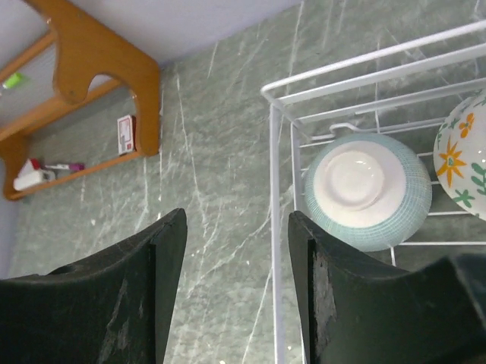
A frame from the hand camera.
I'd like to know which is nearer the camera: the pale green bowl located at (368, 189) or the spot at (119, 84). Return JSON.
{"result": "pale green bowl located at (368, 189)"}

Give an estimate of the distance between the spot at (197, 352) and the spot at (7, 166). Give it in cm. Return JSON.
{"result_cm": 67}

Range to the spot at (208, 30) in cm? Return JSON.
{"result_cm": 48}

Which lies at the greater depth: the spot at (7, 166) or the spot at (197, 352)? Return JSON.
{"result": "spot at (7, 166)"}

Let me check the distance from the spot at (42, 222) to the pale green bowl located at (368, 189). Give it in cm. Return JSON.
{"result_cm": 72}

